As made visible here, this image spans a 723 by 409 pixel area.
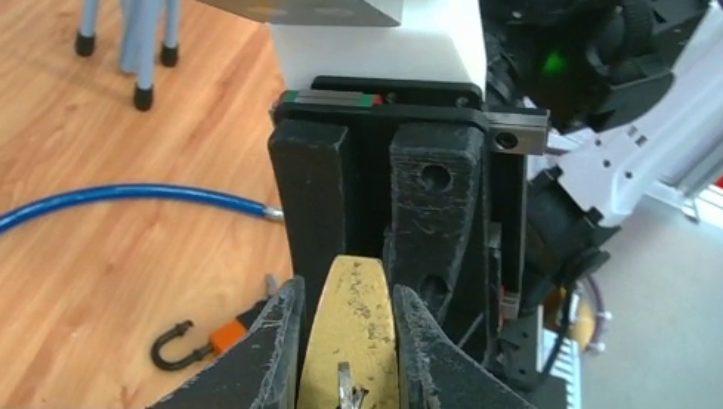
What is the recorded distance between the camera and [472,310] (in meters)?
0.19

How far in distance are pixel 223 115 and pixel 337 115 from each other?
0.50 metres

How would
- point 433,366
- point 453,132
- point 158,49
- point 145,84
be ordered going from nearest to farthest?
1. point 433,366
2. point 453,132
3. point 145,84
4. point 158,49

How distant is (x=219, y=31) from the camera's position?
0.74 meters

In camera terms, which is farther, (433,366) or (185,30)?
(185,30)

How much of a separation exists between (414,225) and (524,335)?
455 mm

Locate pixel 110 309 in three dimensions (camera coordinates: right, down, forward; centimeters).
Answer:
(-19.1, 8.0, 47.9)

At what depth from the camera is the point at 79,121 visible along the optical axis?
0.59 meters

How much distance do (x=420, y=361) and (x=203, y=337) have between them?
1.381 feet

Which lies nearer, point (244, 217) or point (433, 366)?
point (433, 366)

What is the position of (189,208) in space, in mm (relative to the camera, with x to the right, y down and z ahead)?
(-152, 4, 566)

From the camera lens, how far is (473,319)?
0.20 meters

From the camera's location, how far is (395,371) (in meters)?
0.10

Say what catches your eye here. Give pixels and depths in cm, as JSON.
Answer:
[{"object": "padlock", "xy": [351, 350], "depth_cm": 10.5}]

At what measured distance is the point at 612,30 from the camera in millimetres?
260

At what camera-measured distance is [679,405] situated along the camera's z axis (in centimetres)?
61.1

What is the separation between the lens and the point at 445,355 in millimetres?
100

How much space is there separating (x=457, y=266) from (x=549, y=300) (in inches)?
19.68
